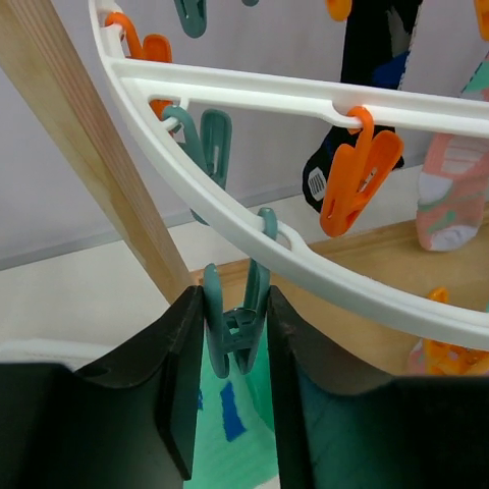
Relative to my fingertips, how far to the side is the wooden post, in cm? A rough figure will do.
For the wooden post: 8cm left.

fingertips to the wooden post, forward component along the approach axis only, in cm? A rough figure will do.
7cm ahead.

